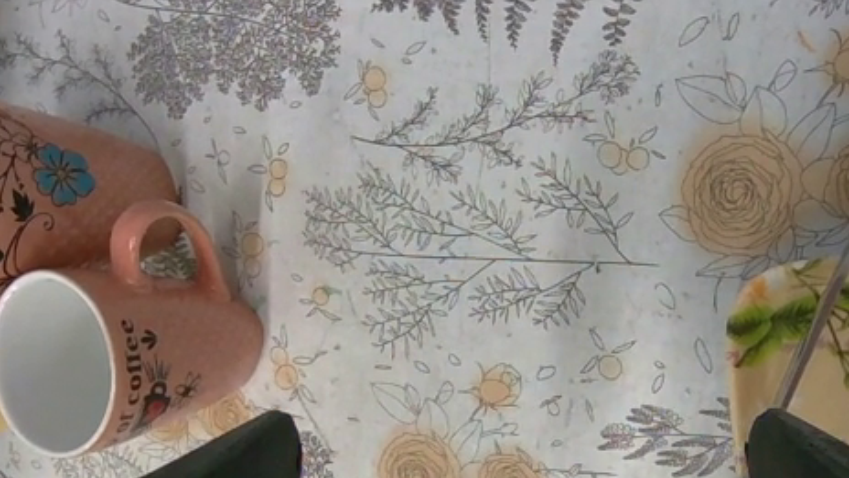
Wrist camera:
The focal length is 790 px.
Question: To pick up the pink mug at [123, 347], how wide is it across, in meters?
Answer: 0.063 meters.

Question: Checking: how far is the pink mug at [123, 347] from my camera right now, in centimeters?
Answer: 27.8 centimeters.

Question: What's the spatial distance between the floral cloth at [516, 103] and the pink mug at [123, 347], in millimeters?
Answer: 167 millimeters.

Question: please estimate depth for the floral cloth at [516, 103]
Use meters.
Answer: 0.298 meters.

